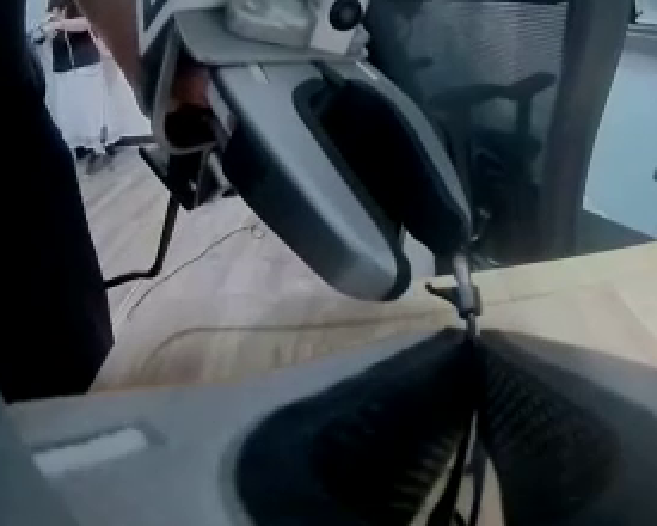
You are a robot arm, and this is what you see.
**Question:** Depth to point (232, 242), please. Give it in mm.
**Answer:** 1591

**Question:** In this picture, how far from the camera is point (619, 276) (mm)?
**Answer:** 218

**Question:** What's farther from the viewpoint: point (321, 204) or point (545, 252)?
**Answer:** point (545, 252)

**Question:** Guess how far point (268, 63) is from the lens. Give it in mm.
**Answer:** 136

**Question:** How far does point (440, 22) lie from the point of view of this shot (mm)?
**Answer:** 374

